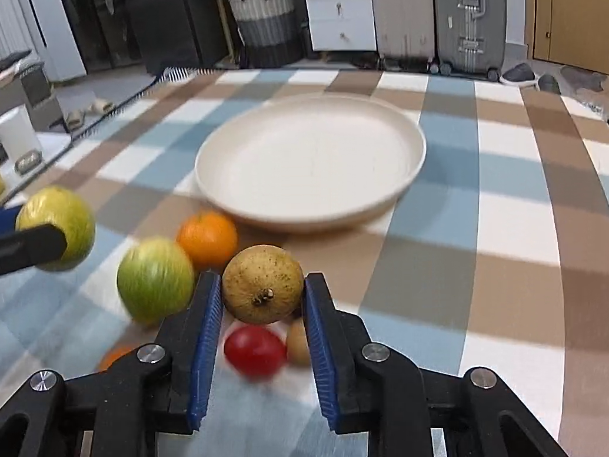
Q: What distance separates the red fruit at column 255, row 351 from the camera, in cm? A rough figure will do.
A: 16
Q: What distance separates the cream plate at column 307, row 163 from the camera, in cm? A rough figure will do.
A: 32
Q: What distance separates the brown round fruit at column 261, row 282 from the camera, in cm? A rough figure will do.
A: 11
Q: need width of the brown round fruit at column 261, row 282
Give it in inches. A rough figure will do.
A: 1
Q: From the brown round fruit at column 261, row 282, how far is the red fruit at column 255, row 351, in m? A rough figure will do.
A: 0.07
